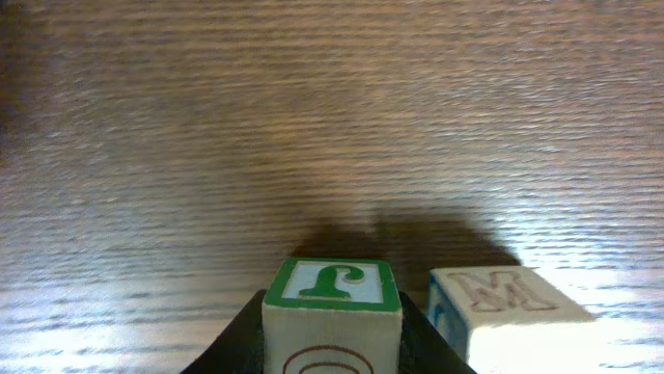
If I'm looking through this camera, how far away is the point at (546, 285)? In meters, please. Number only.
0.092
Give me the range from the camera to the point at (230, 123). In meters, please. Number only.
0.093
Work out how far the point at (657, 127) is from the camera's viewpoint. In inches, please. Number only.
3.9
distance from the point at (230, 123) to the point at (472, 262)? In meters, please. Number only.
0.083
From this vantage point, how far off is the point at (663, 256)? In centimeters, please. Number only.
10.6
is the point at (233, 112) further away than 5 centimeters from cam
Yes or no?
yes
